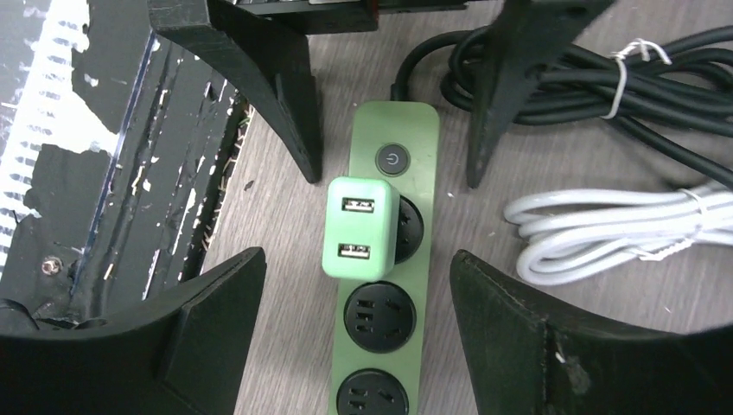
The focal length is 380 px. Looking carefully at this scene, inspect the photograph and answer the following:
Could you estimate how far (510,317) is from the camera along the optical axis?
0.088 m

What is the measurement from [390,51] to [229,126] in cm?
10.7

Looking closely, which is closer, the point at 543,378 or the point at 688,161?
the point at 543,378

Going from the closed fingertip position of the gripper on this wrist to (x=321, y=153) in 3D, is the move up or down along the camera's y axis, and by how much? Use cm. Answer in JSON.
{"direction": "up", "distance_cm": 5.2}

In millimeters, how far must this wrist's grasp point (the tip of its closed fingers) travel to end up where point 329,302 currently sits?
81

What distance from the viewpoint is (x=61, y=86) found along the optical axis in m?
0.226

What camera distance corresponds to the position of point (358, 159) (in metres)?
0.194

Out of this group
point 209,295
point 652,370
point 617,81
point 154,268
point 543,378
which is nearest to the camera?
point 652,370

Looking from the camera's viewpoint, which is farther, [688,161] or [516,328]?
[688,161]

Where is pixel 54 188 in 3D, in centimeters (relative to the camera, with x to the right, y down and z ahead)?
(-18.6, -1.5, 22.4)

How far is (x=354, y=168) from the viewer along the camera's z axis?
0.194m

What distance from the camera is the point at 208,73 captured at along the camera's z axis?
0.226m

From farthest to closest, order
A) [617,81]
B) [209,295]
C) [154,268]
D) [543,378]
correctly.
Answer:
1. [154,268]
2. [617,81]
3. [209,295]
4. [543,378]

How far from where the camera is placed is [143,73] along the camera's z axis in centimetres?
22.6

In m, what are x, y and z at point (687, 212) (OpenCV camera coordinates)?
(0.162, 0.000, 0.184)

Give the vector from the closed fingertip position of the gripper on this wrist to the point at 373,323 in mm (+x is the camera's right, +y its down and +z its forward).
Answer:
(9, 38, 39)

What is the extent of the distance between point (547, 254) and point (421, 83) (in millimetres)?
120

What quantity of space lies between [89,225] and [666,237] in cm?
32.4

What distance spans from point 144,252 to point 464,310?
0.193 metres

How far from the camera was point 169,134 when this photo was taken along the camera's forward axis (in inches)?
8.88

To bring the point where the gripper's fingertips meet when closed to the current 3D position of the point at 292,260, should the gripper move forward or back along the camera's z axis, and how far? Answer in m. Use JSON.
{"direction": "forward", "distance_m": 0.073}

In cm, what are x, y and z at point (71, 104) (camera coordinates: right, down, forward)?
(-17.7, -6.6, 22.6)

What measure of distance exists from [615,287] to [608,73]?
0.393ft

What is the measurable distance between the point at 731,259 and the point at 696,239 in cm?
4.5

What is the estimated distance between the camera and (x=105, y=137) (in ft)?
0.737

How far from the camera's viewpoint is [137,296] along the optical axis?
224 millimetres

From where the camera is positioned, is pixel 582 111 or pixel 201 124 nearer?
pixel 582 111
